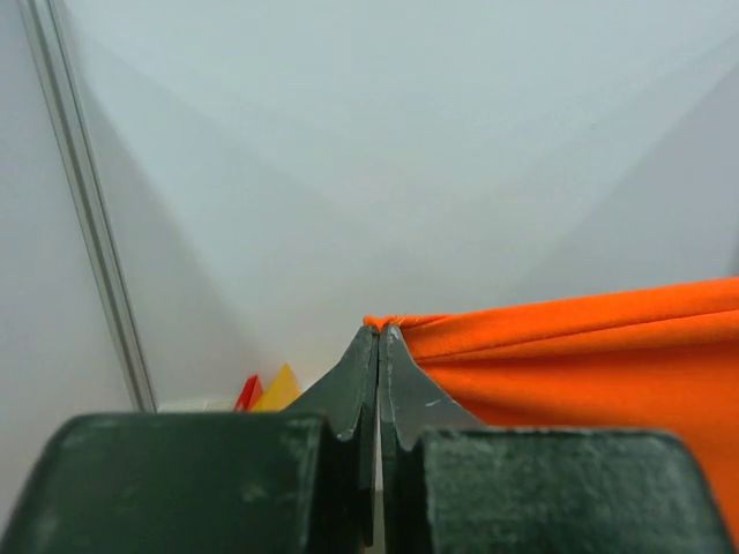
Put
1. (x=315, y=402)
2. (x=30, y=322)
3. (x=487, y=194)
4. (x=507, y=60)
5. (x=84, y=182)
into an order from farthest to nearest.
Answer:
(x=487, y=194), (x=507, y=60), (x=84, y=182), (x=30, y=322), (x=315, y=402)

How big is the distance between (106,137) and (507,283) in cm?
69.5

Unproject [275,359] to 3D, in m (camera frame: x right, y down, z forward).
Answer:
(-0.179, 0.146, 0.807)

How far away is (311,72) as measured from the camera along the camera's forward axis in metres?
0.659

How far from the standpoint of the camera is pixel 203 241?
71.6 cm

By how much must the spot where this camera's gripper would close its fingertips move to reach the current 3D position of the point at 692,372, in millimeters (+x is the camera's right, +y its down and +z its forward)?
(113, 15, 11)

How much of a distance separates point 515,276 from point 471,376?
28.46 inches

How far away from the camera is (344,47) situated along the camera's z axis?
655 millimetres

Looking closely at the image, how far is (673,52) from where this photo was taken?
74.7cm

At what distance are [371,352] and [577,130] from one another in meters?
0.783

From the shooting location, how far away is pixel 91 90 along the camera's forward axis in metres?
0.619

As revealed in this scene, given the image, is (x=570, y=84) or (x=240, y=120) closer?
(x=240, y=120)

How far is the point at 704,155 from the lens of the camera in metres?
0.826

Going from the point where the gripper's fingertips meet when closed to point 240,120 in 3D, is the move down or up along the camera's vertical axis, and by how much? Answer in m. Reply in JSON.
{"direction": "up", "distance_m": 0.252}

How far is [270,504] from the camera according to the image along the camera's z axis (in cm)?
3.0

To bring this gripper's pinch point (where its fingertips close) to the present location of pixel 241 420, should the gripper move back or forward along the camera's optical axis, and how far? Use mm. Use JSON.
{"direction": "back", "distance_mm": 115}

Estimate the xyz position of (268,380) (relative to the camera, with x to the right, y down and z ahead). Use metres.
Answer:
(-0.194, 0.186, 0.817)

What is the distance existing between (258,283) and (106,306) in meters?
0.232

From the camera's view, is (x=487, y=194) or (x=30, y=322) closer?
(x=30, y=322)

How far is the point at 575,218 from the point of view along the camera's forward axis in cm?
82.0

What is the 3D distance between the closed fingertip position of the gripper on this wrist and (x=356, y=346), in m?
0.029

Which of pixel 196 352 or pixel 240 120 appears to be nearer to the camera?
pixel 240 120

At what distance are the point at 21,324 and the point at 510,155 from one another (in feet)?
2.380

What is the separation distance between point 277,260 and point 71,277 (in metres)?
0.291

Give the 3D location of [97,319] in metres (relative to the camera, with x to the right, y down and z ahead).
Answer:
(-0.417, 0.062, 0.670)

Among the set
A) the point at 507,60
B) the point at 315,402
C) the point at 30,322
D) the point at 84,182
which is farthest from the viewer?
the point at 507,60

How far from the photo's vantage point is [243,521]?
0.030 metres
